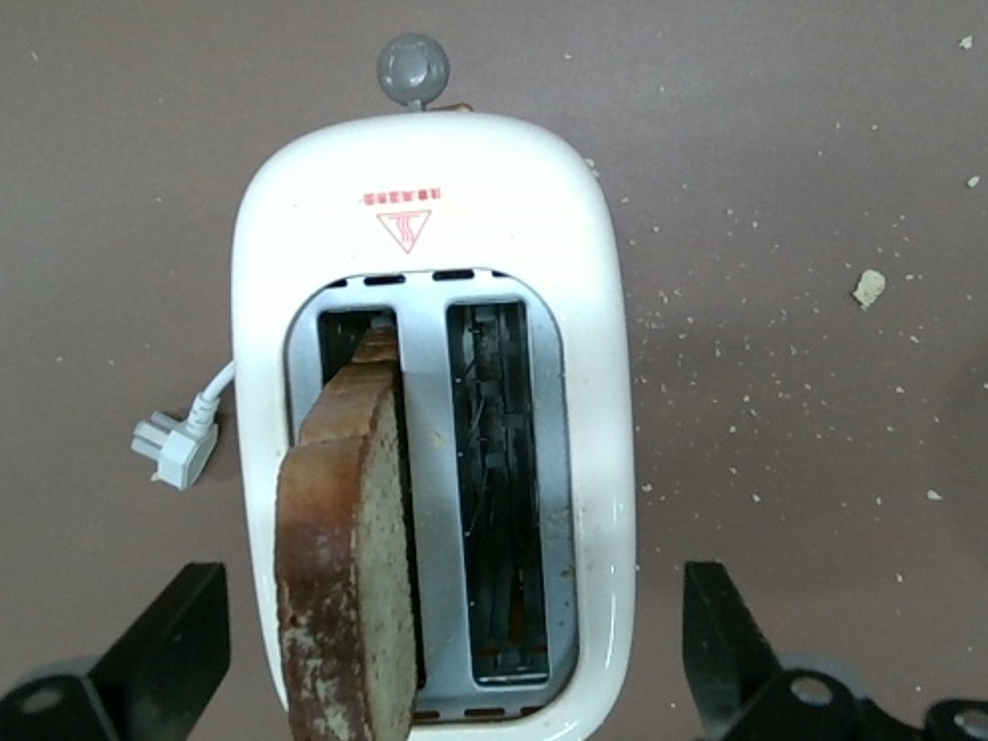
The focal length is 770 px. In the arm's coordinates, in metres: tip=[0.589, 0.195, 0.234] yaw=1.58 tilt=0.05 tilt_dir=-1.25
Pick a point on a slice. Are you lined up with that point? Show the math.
Slice: pixel (343, 568)
Going straight down, the gripper lands at: (490, 438)
Error right in the picture: about -0.028 m
Error up in the picture: about -0.003 m
Picture right, in the arm's axes = (cos(yaw), sin(yaw)) = (cos(1.58), sin(1.58)) = (-0.009, 1.000)
Picture up, in the arm's axes = (-sin(yaw), cos(yaw)) = (-1.000, -0.009)
Move = error right * picture right + error up * picture up = -0.028 * (-0.009, 1.000) + (-0.003) * (-1.000, -0.009) = (0.003, -0.028) m
Target = tip + move = (0.589, 0.195) + (0.003, -0.028) = (0.592, 0.167) m
Length of the move = sqrt(0.003^2 + (-0.028)^2) = 0.028 m
Lined up (within 0.02 m)? 0.028 >= 0.02, so no
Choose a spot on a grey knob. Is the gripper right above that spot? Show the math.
Grey knob: pixel (413, 68)
Going straight down, the gripper lands at: (490, 438)
Error right in the picture: about -0.023 m
Error up in the picture: about 0.124 m
Picture right, in the arm's axes = (cos(yaw), sin(yaw)) = (cos(1.58), sin(1.58)) = (-0.009, 1.000)
Picture up, in the arm's axes = (-sin(yaw), cos(yaw)) = (-1.000, -0.009)
Move = error right * picture right + error up * picture up = -0.023 * (-0.009, 1.000) + 0.124 * (-1.000, -0.009) = (-0.124, -0.024) m
Target = tip + move = (0.589, 0.195) + (-0.124, -0.024) = (0.465, 0.171) m
Length of the move = sqrt((-0.124)^2 + (-0.024)^2) = 0.126 m
Lined up (within 0.02 m)? 0.126 >= 0.02, so no
